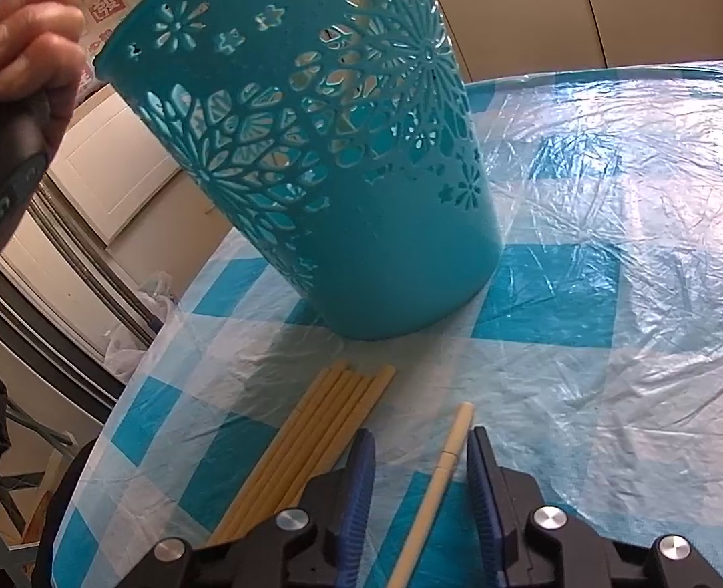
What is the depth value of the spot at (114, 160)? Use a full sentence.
Along the camera's viewing axis, the spot at (114, 160) is 37.0 in out.
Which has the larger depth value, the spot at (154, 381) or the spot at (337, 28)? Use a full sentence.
Comparing the spot at (337, 28) and the spot at (154, 381), the more distant object is the spot at (154, 381).
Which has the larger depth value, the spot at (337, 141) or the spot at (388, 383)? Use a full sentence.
Seen from the camera, of the spot at (337, 141) and the spot at (388, 383) the further one is the spot at (388, 383).
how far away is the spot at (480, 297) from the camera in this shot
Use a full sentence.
In camera coordinates, the spot at (480, 297) has a depth of 6.6 in.
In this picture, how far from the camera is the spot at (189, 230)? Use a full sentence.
The spot at (189, 230) lies at roughly 46.7 in from the camera.
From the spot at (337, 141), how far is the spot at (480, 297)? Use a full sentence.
Measured in 3D, the distance from the spot at (337, 141) to the spot at (480, 297) is 3.5 in.
